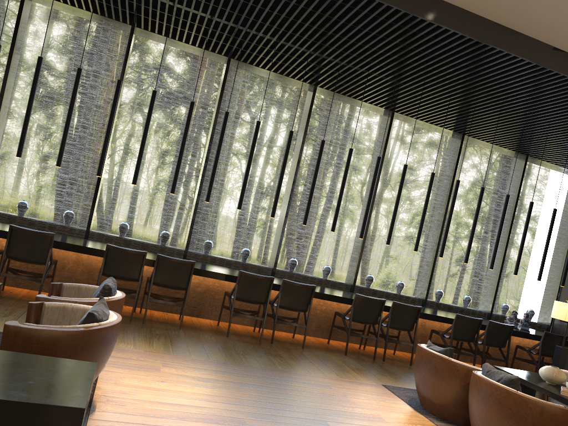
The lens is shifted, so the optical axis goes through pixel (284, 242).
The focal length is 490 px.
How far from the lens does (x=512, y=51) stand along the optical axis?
18.1 ft

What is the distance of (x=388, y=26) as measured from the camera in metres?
5.68

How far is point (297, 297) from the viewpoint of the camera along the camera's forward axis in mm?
6336

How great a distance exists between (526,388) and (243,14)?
17.8ft

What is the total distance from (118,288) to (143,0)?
3725 millimetres

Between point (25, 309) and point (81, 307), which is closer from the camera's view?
point (81, 307)

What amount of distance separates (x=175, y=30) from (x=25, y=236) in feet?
13.2

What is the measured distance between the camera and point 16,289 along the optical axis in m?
5.98

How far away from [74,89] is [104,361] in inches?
172

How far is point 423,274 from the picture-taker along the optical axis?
9150 mm

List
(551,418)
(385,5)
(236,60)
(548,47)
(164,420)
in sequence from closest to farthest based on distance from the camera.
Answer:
(164,420), (551,418), (385,5), (548,47), (236,60)

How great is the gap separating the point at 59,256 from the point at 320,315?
3.66 m

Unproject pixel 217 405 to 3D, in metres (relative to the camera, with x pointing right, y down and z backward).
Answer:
(-0.50, 1.22, -3.67)

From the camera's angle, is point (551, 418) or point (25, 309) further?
point (25, 309)

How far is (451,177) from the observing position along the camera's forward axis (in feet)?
30.0

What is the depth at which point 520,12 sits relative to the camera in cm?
515

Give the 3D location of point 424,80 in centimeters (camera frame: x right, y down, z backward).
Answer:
(199, -229, -693)

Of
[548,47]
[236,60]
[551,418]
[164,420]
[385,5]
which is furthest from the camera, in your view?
[236,60]

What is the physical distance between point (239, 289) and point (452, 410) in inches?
111

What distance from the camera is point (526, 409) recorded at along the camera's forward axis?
143 inches

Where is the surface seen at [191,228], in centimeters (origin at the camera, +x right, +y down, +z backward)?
(-147, -22, -783)

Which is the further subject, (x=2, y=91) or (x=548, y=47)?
(x=2, y=91)

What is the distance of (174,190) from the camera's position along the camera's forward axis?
6.57 meters
